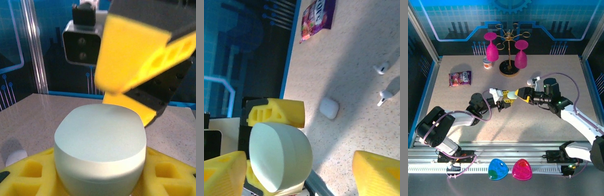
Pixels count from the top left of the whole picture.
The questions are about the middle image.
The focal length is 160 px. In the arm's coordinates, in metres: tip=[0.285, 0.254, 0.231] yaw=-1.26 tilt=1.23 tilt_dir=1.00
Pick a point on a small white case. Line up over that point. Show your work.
Small white case: at (329, 108)
Where the gripper would land: (299, 159)
Gap right in the image ≈ -0.206 m, after correcting for the viewing angle (in raw pixels, the point is right of the landing spot)
Gap up in the image ≈ 0.119 m
Image right, in the arm's axes = (cos(yaw), sin(yaw)) = (cos(-1.26), sin(-1.26)) = (0.306, -0.952)
Image up, in the arm's axes = (-sin(yaw), cos(yaw)) = (0.952, 0.306)
Move = gap right × image right + gap up × image up = -0.206 × (0.306, -0.952) + 0.119 × (0.952, 0.306) = (0.050, 0.233) m
New position = tip + move = (0.285, 0.254) + (0.050, 0.233) = (0.335, 0.487) m
Distance to move = √(0.050² + 0.233²) = 0.238 m
Already lined up (within 0.02 m)? 0.238 ≥ 0.02, so no
